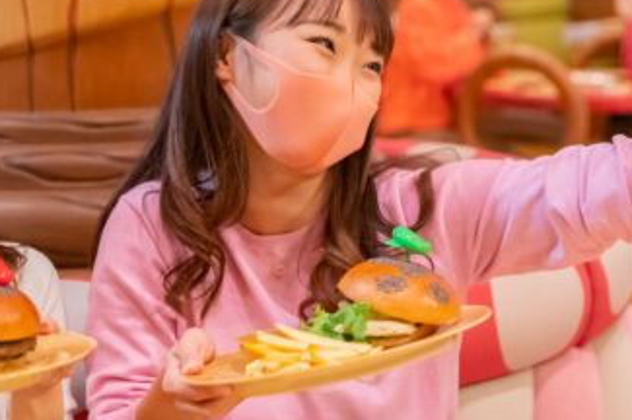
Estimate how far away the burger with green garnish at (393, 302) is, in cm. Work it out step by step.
Opposite edges: (307, 327), (461, 303)
Real size: about 14.9 cm
Size in pixels = sqrt((461 - 307)^2 + (327 - 303)^2) = 156 px
Focal length: about 1510 px
Distance from the camera = focal length * real size / size in pixels = 1510 * 14.9 / 156 = 144.2 cm
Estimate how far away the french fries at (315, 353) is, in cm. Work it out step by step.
Opposite edges: (243, 359), (373, 346)
Real size: about 11.8 cm
Size in pixels = sqrt((373 - 243)^2 + (359 - 346)^2) = 131 px
Distance from the camera = focal length * real size / size in pixels = 1510 * 11.8 / 131 = 136.0 cm
